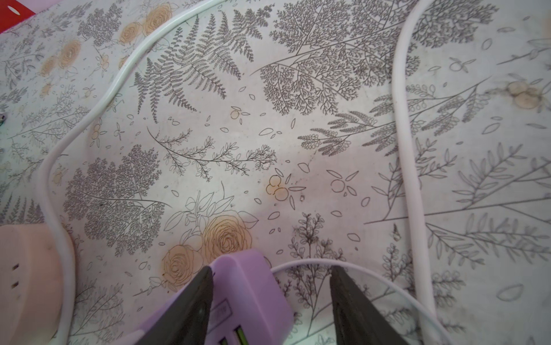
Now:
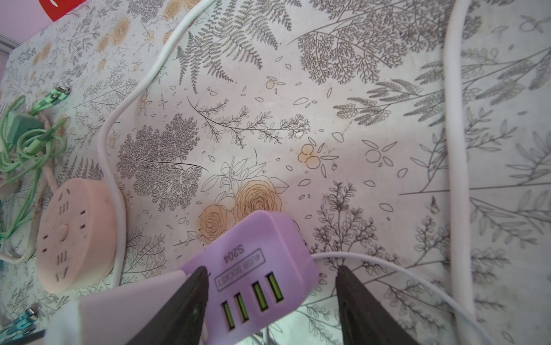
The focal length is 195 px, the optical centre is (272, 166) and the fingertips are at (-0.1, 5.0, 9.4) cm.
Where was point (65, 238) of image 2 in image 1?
out of view
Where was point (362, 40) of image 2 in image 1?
[320, 74]
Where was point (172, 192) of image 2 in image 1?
[131, 233]
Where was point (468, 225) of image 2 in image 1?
[427, 250]
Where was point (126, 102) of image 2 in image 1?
[74, 132]
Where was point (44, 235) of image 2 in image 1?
out of view
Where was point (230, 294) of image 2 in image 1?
out of view
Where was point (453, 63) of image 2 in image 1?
[401, 97]
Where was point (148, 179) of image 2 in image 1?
[102, 220]
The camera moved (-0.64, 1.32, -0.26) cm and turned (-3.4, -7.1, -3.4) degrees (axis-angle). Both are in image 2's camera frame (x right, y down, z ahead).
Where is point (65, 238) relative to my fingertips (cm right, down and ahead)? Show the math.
In image 1: out of view, so can't triangulate
Depth by eye ≈ 18.4 cm
Right of the camera ≈ -19.6 cm
Down from the camera ≈ 6.3 cm
From the fingertips = (right, down, depth) - fingertips = (-19.6, 6.3, 18.4) - (-0.1, 5.0, 9.4) = (-19.5, 1.3, 9.0) cm
Between the fingers? no
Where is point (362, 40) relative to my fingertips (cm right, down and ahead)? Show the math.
In image 1: (320, 74)
Lens distortion: small, but non-square pixels can throw off triangulation
Depth by eye ≈ 13.5 cm
Right of the camera ≈ 6.2 cm
Down from the camera ≈ -8.2 cm
From the fingertips = (right, down, depth) - fingertips = (6.2, -8.2, 13.5) - (-0.1, 5.0, 9.4) = (6.3, -13.2, 4.1) cm
Between the fingers? no
